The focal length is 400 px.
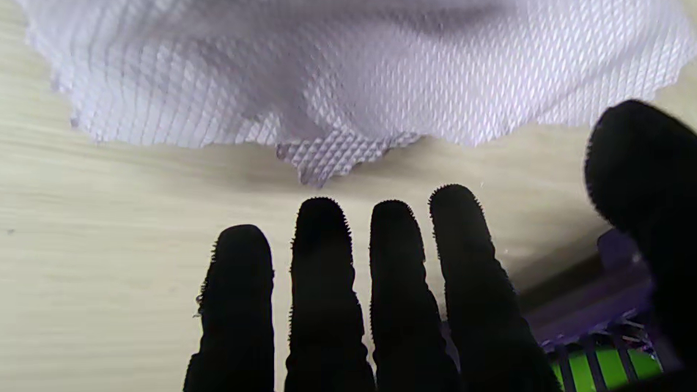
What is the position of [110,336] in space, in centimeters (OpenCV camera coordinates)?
(-16.1, 9.7, 29.0)

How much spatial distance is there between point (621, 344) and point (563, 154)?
6.06 inches

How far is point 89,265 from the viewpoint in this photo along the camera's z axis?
0.726 feet

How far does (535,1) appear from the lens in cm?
13.0

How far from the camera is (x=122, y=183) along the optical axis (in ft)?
0.58

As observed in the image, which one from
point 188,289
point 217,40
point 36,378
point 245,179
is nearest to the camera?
point 217,40

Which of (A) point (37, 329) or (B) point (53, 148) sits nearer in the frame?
(B) point (53, 148)

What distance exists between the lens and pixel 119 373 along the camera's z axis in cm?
34.3

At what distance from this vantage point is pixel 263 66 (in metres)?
0.14

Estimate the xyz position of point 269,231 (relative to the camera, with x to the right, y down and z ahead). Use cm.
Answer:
(-4.1, 1.9, 22.0)

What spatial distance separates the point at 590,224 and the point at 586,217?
0.01 m

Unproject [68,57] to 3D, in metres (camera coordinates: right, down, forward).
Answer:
(-0.081, -0.040, 0.128)

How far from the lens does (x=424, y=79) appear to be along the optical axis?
153 millimetres

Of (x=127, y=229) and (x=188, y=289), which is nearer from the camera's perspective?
(x=127, y=229)

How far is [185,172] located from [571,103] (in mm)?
168

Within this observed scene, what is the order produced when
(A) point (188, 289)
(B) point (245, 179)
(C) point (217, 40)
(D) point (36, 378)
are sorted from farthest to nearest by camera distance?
(D) point (36, 378)
(A) point (188, 289)
(B) point (245, 179)
(C) point (217, 40)

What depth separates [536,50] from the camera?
142mm

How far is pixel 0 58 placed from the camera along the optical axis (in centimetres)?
13.1

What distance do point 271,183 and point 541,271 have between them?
0.24 metres

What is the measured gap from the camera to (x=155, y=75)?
0.14 m

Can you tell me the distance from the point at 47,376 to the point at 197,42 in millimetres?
326

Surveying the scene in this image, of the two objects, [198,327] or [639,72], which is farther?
[198,327]

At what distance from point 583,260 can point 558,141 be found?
0.17 meters
